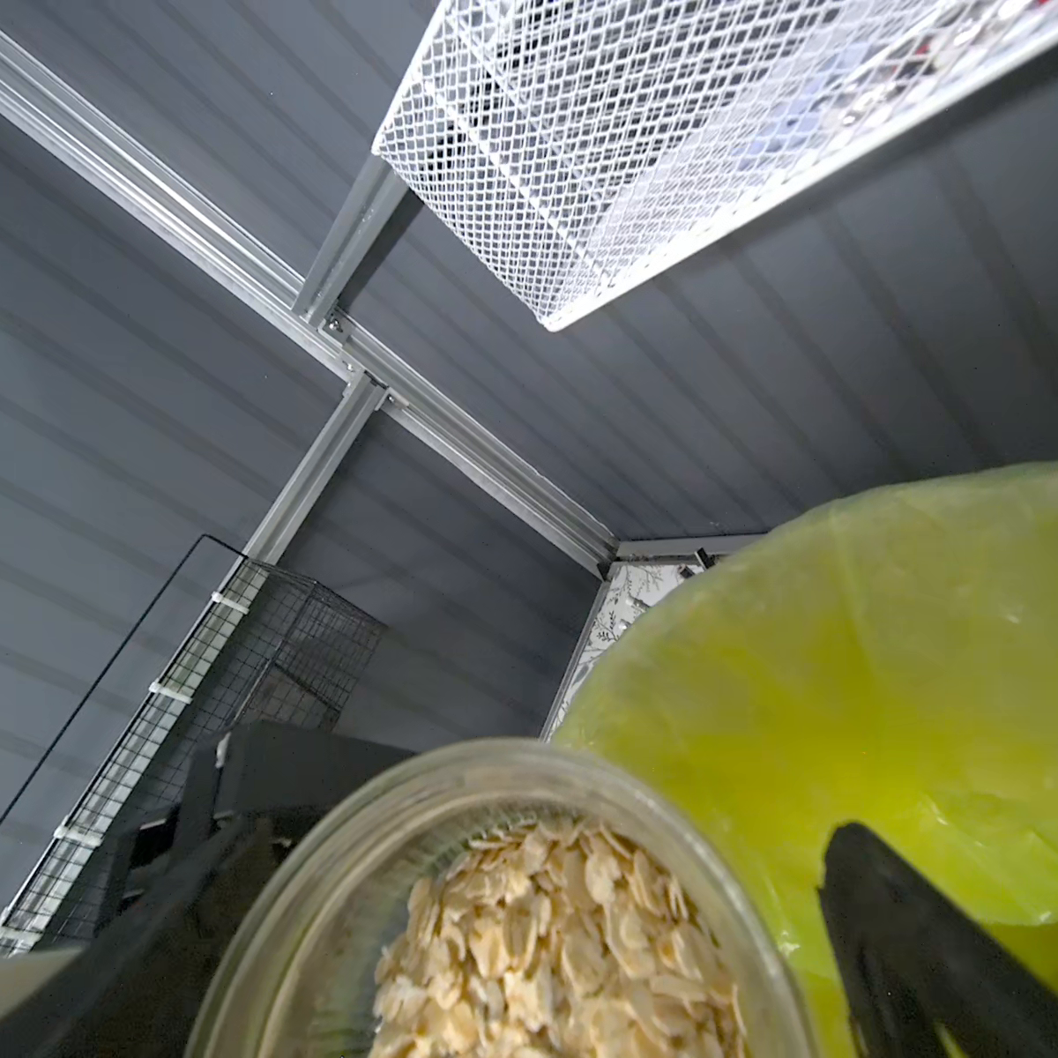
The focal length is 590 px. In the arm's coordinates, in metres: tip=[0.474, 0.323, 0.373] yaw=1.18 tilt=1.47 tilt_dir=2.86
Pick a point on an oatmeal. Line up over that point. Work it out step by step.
Oatmeal: at (558, 936)
Going straight down, the gripper lands at: (556, 858)
Error right in the picture ≈ -0.007 m
Error up in the picture ≈ -0.006 m
Picture right, in the arm's axes = (cos(yaw), sin(yaw)) = (cos(1.18), sin(1.18)) = (0.381, 0.925)
Picture up, in the arm's axes = (-sin(yaw), cos(yaw)) = (-0.925, 0.381)
Move = error right × picture right + error up × picture up = -0.007 × (0.381, 0.925) + (-0.006) × (-0.925, 0.381) = (0.003, -0.009) m
Goal = tip + move = (0.474, 0.323) + (0.003, -0.009) = (0.477, 0.314) m
Distance to move = √(0.003² + (-0.009)²) = 0.009 m
Lined up already (within 0.02 m)? 0.009 < 0.02, so yes
